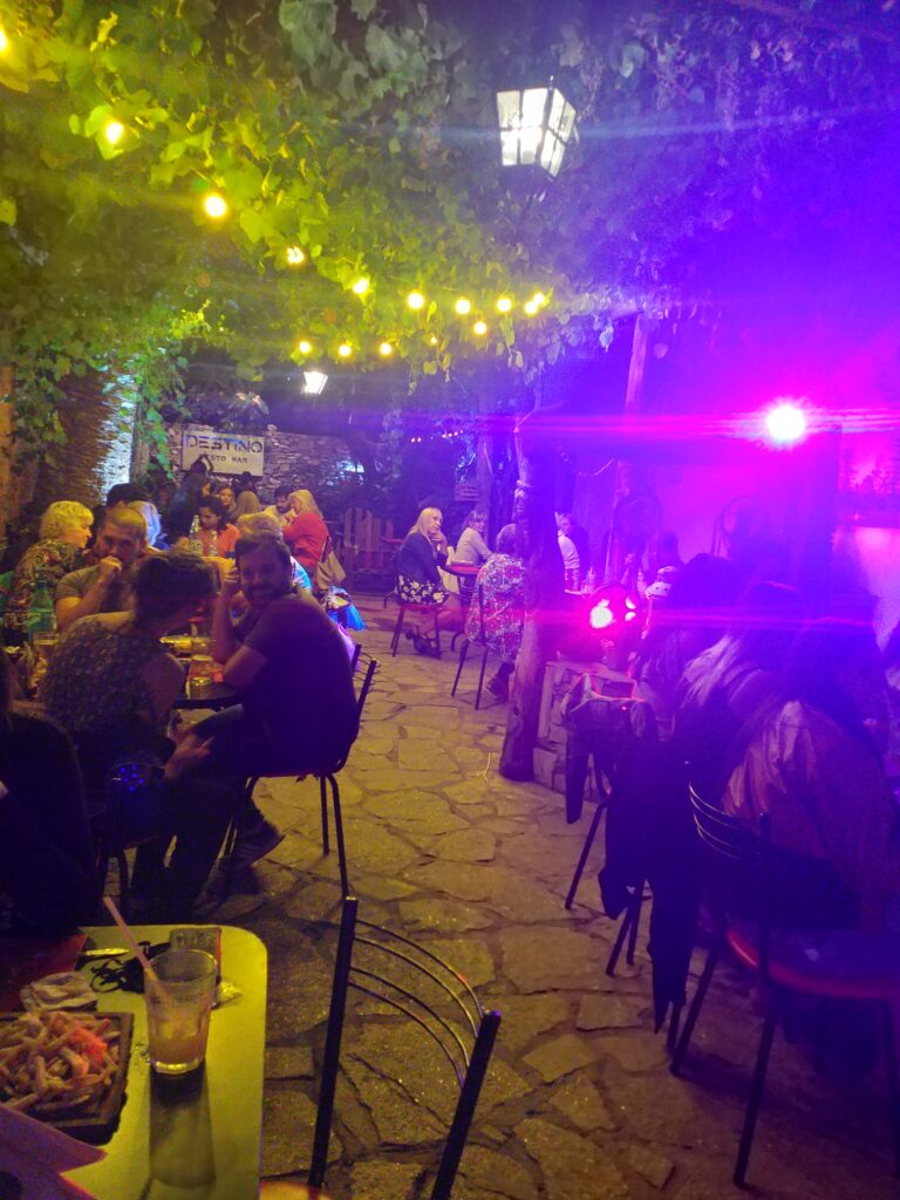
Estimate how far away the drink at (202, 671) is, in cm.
306.8
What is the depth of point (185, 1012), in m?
1.048
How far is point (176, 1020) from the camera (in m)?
1.048
